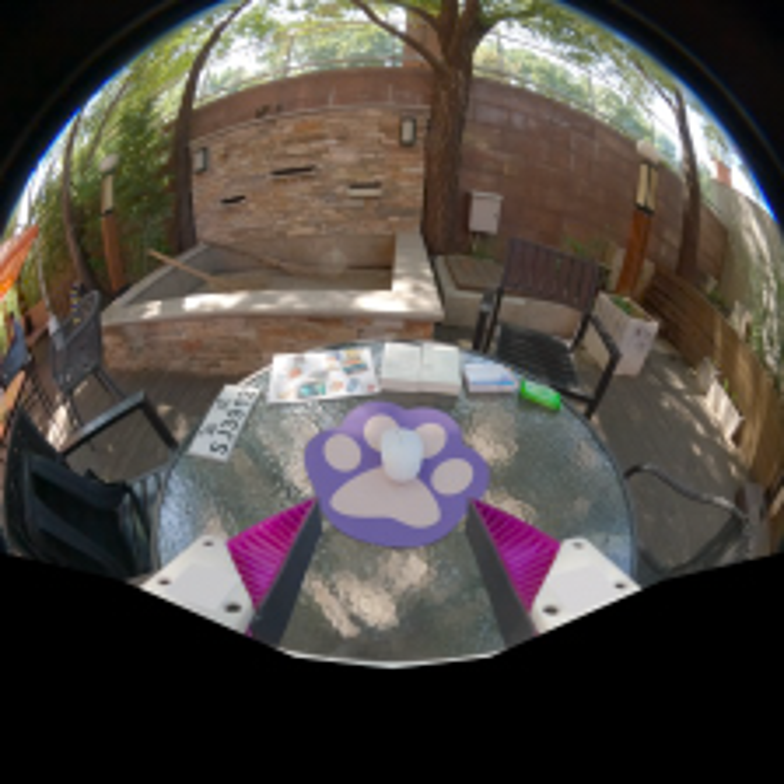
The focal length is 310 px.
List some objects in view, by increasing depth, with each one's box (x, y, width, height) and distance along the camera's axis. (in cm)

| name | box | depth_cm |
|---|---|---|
| purple paw-shaped mat | [304, 402, 186, 144] | 40.7 |
| white computer mouse | [382, 427, 42, 56] | 42.8 |
| green plastic object | [518, 378, 42, 32] | 55.5 |
| open book | [382, 343, 80, 53] | 58.9 |
| black metal chair | [472, 238, 148, 178] | 126.8 |
| white planter box | [584, 290, 74, 84] | 168.4 |
| white electrical box | [469, 192, 35, 42] | 269.5 |

